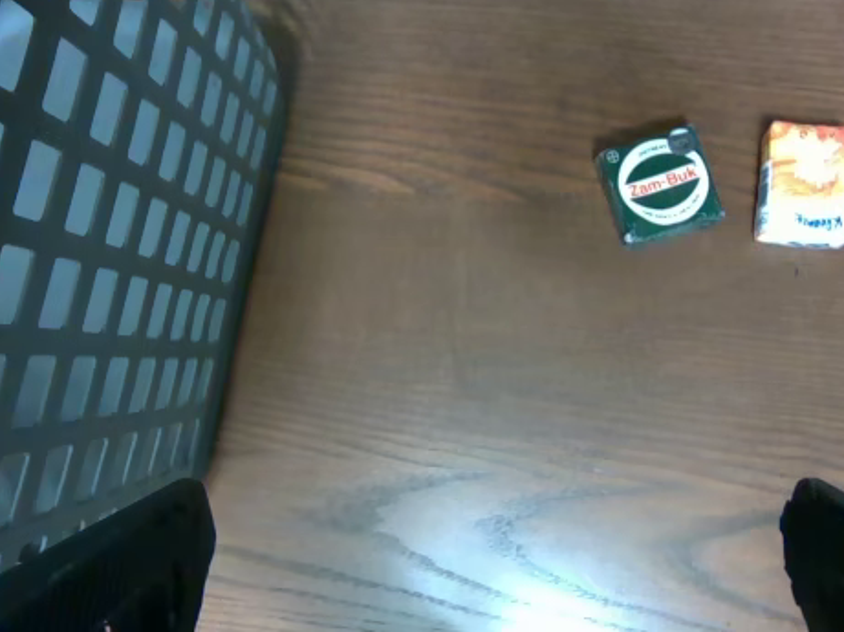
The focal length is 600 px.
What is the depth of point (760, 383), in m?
0.377
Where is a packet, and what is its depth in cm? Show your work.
Position in the image: (806, 211)
Endpoints: (804, 246), (814, 126)
Size in the image = sqrt((814 - 804)^2 + (246 - 126)^2) = 120 px
Real size ≈ 7.6 cm
Distance from the camera = focal length * real size / size in the image = 600 * 7.6 / 120 = 38.0 cm
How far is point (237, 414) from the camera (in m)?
0.397
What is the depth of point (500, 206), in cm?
40.2
